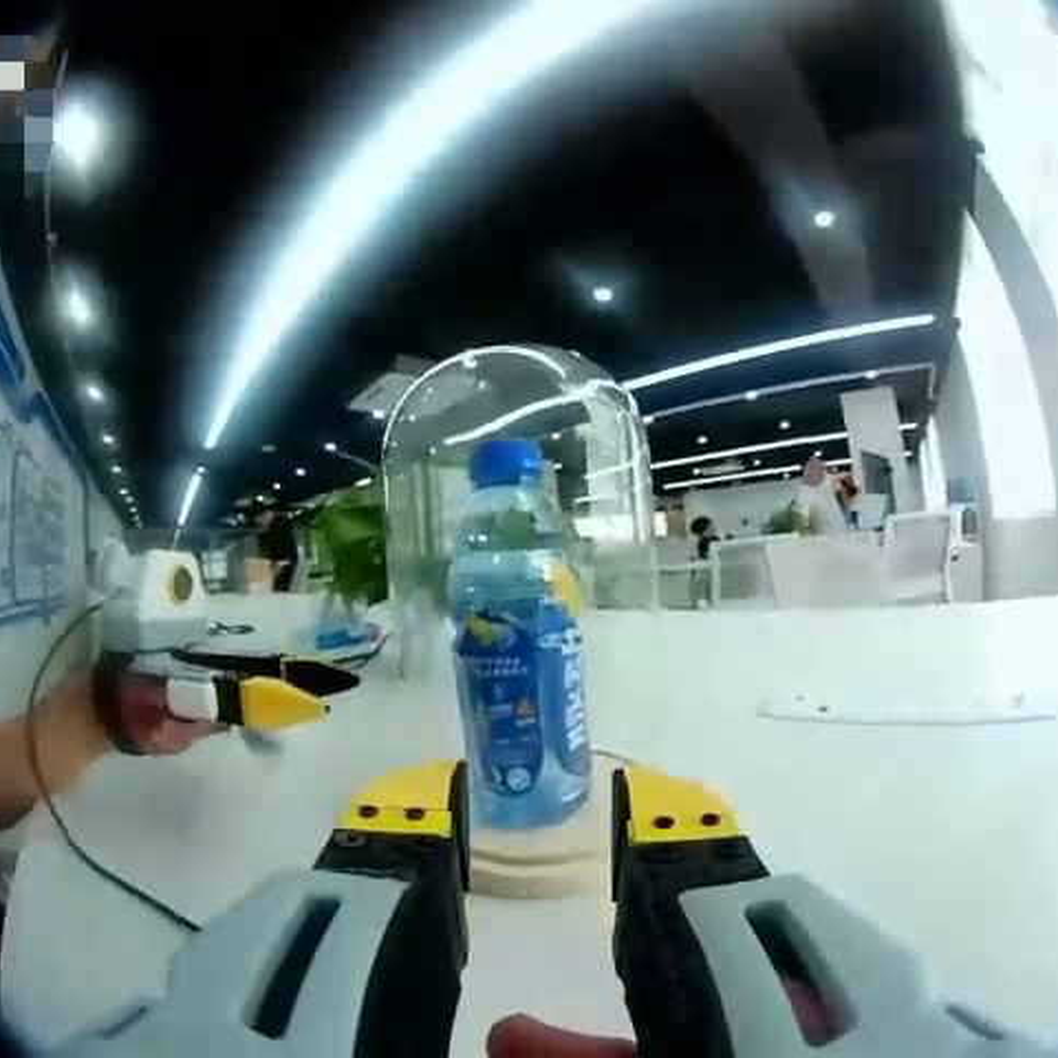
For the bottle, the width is 6 centimeters.
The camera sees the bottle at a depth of 22 centimeters.
